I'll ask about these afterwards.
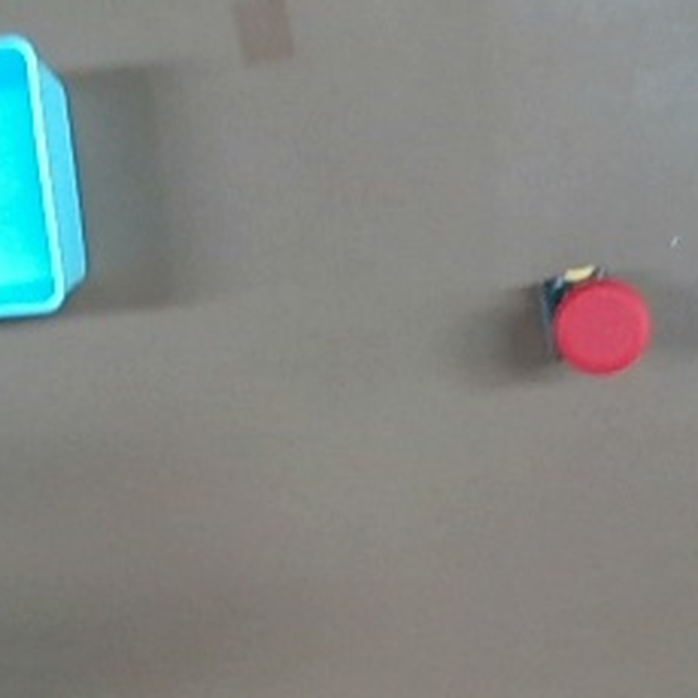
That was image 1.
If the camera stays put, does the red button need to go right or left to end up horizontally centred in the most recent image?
left

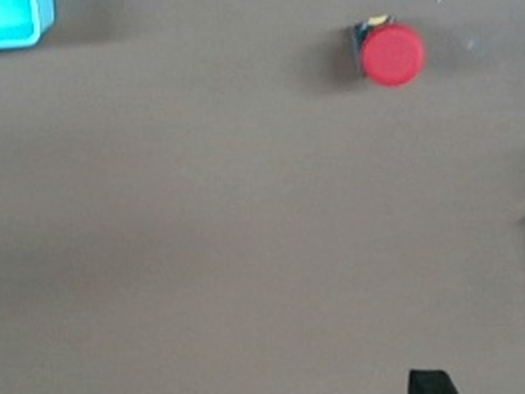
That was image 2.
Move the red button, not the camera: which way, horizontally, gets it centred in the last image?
left

